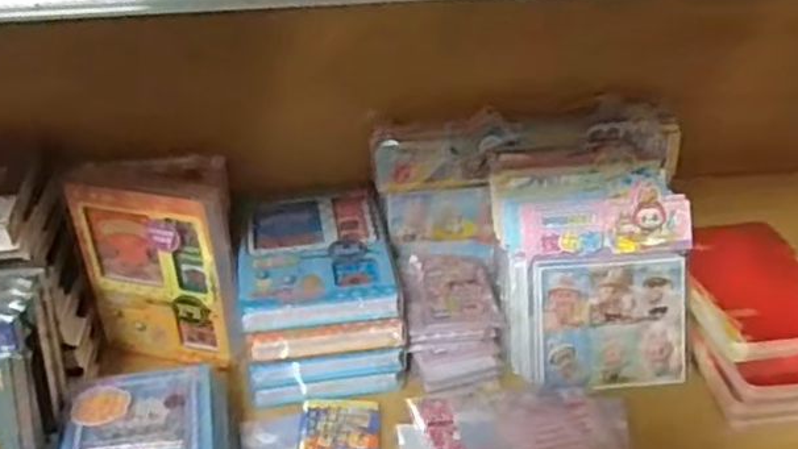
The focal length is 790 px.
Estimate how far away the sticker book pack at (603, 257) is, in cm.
56.4
